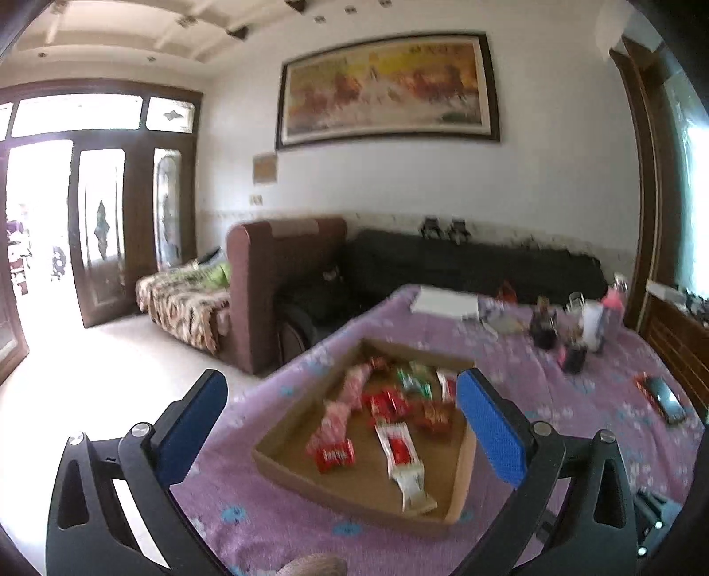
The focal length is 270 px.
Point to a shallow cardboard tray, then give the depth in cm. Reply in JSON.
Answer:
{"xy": [288, 472], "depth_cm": 19.7}

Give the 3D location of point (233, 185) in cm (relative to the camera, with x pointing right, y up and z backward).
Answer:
(-115.9, 111.8, -261.8)

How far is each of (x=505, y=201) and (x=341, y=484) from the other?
1.877 m

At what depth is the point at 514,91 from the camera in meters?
1.247

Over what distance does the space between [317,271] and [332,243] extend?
0.245 metres

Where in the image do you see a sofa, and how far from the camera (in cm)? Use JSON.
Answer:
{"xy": [465, 266], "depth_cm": 154.1}

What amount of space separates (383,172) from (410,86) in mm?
746

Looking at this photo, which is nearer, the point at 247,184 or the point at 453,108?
the point at 453,108

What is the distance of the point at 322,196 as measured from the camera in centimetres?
216.6

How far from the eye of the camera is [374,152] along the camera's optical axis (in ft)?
6.161

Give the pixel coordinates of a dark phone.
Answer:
[667, 399]

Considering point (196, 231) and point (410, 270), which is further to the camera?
point (196, 231)

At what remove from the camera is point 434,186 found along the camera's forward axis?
5.696 ft

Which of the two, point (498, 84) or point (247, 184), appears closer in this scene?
point (498, 84)

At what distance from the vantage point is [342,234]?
2032mm

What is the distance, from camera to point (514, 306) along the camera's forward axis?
71.6 centimetres

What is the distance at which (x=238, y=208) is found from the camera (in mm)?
2643

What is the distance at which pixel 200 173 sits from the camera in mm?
2843

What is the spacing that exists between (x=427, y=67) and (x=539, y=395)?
86.92 inches

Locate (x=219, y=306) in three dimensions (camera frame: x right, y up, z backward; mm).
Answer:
(-765, -100, -1589)
